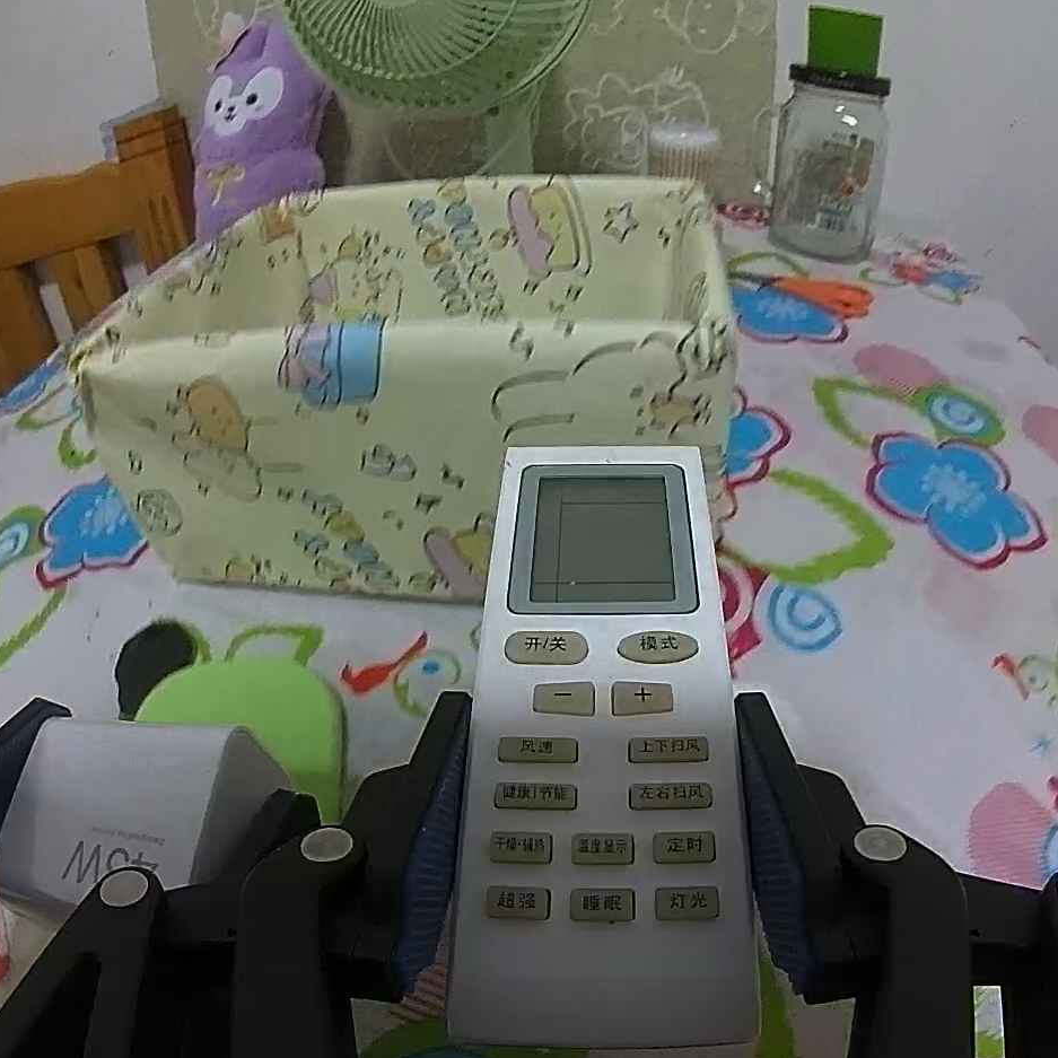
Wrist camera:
### Does the white air-conditioner remote at pixel x=601, y=745 stretch wider than 0.086 metres? Return JSON.
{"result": false}

### Tell me the distance from the viewpoint to the white air-conditioner remote at pixel x=601, y=745. Use m. Roughly is fine. Return JSON.
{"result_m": 0.11}

### As seen in the photo, which lies farther from the camera: the table at pixel x=1004, y=620 or the charger at pixel x=123, y=834? Return JSON.
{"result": "table"}

